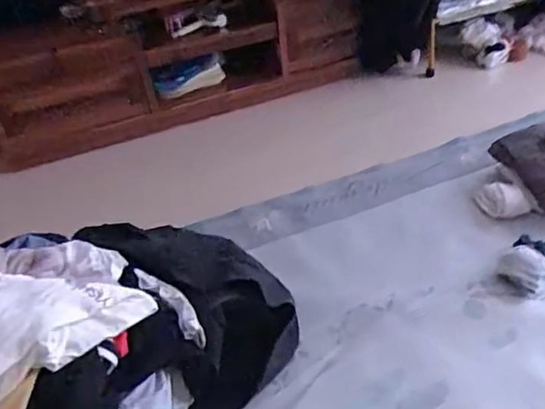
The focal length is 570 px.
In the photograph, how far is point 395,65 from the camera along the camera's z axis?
2.312 m

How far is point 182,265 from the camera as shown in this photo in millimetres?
995

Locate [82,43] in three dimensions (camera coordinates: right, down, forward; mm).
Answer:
(-576, -490, 1784)

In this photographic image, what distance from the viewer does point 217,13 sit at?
196.8cm

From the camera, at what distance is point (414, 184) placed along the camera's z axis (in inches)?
47.56

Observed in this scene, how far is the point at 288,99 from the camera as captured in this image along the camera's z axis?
218.9 centimetres

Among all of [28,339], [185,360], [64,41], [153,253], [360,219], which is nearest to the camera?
[28,339]

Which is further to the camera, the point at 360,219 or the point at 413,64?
the point at 413,64

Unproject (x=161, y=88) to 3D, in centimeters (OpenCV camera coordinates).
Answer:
(-39.8, -41.8, 209.1)

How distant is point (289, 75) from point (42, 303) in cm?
173.1

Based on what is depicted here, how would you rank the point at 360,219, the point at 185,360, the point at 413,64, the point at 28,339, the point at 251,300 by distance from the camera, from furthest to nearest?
the point at 413,64 → the point at 360,219 → the point at 251,300 → the point at 185,360 → the point at 28,339

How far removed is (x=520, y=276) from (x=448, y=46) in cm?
158.4

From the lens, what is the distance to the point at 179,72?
2.119 metres

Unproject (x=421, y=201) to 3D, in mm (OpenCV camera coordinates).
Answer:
(307, -6, 1161)

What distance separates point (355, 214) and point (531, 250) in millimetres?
342

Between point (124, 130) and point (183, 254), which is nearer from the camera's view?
point (183, 254)

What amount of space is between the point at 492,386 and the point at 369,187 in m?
0.491

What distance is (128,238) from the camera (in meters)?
1.026

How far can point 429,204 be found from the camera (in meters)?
1.151

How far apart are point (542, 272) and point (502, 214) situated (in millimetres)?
157

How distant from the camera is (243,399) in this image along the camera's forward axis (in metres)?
0.861

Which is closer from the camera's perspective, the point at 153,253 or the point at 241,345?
the point at 241,345

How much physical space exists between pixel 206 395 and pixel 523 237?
2.049 feet
